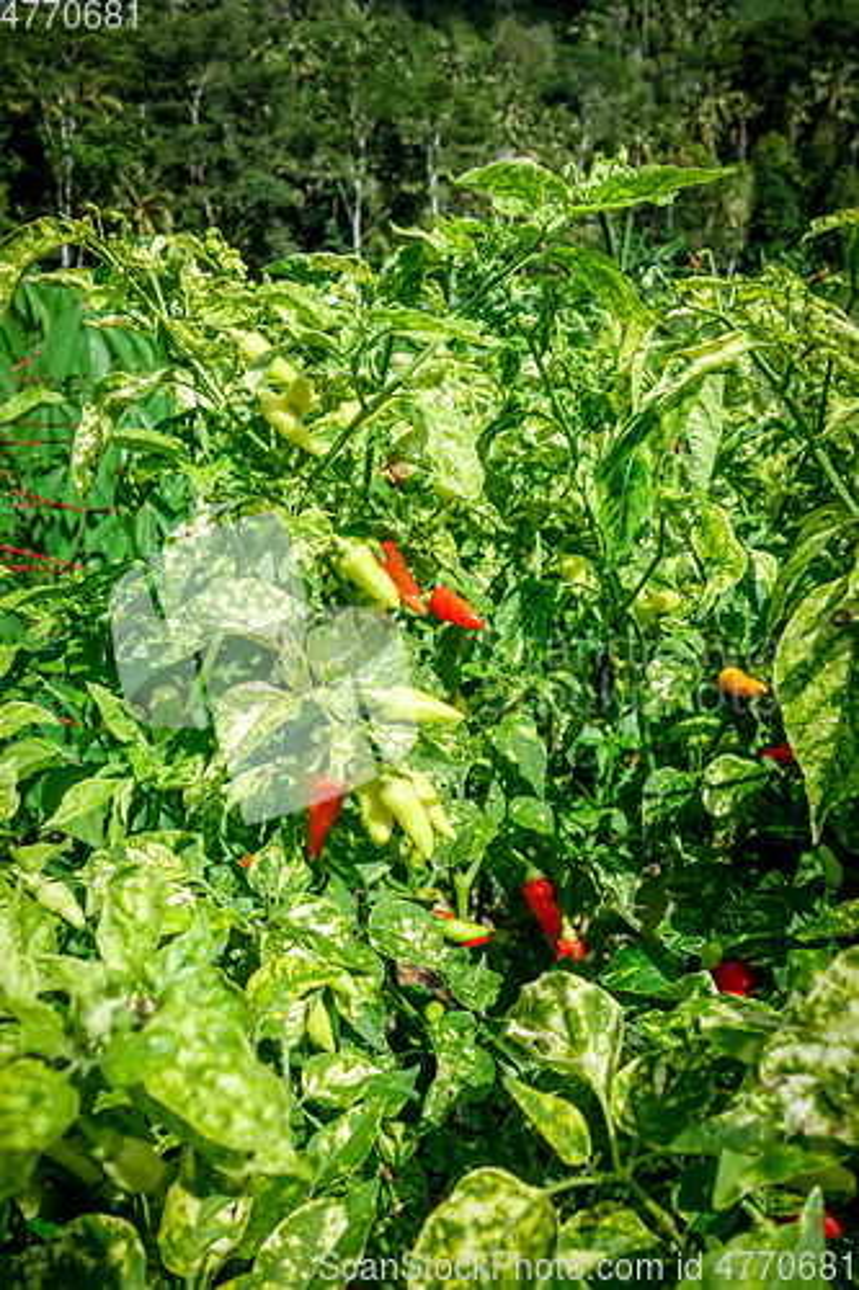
> I need the depth offset of the red chili pepper at <323, 808> relative to the leaf with white spots at <568, 1028>, please. Answer in mm.
about 145 millimetres
> nearer the camera? the green leaf at <202, 1077> or the spot at pixel <256, 455>
the green leaf at <202, 1077>
> Estimate how far from the lens the spot at pixel <339, 847> is. Answer in mm.
about 603 millimetres
